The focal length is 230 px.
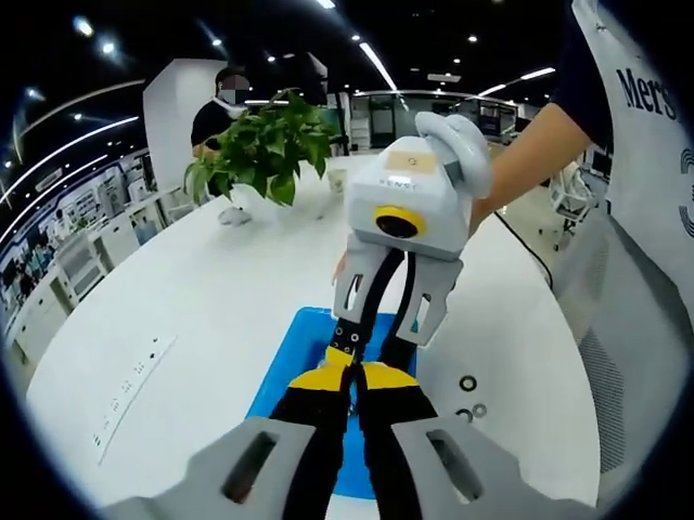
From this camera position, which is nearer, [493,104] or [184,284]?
[184,284]

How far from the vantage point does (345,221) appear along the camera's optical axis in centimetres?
54.1

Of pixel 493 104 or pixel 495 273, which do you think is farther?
pixel 493 104

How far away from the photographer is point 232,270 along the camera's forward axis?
408 millimetres

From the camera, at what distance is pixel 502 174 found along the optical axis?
0.584 feet

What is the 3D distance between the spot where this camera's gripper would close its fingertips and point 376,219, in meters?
0.081

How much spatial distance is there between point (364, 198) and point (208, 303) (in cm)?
34.1

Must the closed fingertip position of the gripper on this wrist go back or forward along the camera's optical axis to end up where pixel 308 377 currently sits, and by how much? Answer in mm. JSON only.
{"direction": "back", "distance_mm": 25}

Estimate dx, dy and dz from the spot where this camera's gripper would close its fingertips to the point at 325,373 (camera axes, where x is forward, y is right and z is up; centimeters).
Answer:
(-1.5, -1.5, 0.4)

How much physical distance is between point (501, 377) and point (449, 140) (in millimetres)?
232

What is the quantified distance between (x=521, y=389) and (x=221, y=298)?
1.437ft

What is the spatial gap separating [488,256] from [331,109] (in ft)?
5.337

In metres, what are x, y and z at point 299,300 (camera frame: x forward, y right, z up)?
(0.322, -0.073, -0.058)

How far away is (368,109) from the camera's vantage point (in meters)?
5.222

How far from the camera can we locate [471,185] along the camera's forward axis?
0.354 feet

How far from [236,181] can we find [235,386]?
0.470 m

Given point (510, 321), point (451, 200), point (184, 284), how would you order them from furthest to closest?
point (184, 284), point (510, 321), point (451, 200)

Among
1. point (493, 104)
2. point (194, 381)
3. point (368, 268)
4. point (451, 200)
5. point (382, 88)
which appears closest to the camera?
point (451, 200)

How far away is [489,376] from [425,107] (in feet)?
21.090

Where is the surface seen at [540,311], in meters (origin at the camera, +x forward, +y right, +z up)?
(0.240, 0.275, -0.074)

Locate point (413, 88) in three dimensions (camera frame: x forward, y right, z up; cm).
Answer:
(452.9, 164.0, 448.8)

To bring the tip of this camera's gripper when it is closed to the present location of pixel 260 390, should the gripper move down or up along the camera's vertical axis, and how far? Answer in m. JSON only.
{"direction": "down", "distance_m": 0.046}

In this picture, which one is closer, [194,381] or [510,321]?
[194,381]

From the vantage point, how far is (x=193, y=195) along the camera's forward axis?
41.5cm

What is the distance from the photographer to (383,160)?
4.32 inches

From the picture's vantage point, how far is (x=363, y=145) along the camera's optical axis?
583.5 cm

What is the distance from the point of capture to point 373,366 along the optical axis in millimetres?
109
